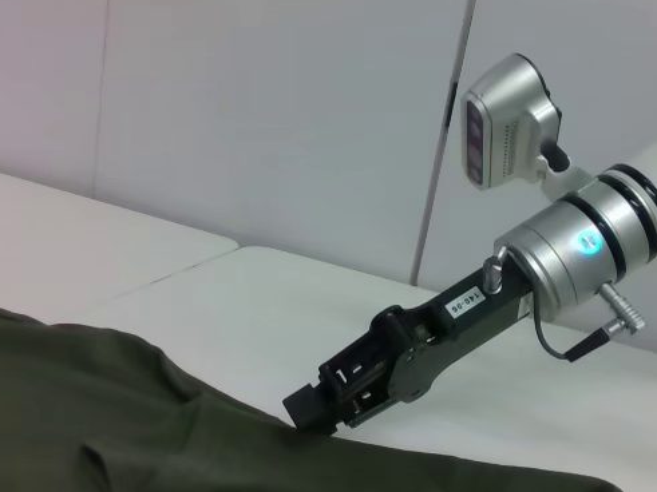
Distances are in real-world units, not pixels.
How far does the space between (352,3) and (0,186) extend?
1.439 feet

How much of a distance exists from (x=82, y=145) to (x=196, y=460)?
59.3cm

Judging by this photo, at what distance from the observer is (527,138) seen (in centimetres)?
49.2

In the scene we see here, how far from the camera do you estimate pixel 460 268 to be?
805 millimetres

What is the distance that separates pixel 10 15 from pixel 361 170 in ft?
1.438

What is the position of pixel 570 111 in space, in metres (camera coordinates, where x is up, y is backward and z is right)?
(0.120, -0.726, 0.216)

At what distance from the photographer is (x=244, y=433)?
45.2 centimetres

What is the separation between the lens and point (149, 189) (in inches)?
36.19

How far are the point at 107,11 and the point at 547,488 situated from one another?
689mm

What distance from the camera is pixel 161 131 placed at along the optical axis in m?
0.896

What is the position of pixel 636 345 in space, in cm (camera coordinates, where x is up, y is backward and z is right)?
(-9.4, -75.6, 28.8)

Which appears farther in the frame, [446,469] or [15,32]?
[15,32]

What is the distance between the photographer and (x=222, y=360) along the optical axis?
57.4 centimetres

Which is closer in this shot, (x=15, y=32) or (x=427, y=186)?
(x=427, y=186)

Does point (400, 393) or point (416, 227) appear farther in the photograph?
point (416, 227)

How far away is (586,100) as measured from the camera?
28.29 inches

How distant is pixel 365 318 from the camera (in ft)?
2.309

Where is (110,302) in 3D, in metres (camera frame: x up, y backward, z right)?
(-0.045, -0.646, -0.171)

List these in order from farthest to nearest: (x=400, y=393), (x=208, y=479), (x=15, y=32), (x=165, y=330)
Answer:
(x=15, y=32) > (x=165, y=330) > (x=400, y=393) > (x=208, y=479)

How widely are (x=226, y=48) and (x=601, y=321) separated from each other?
459 mm

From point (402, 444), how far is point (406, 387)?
51 mm

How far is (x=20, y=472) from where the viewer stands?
0.400m

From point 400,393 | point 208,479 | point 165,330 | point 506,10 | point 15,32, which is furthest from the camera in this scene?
point 15,32
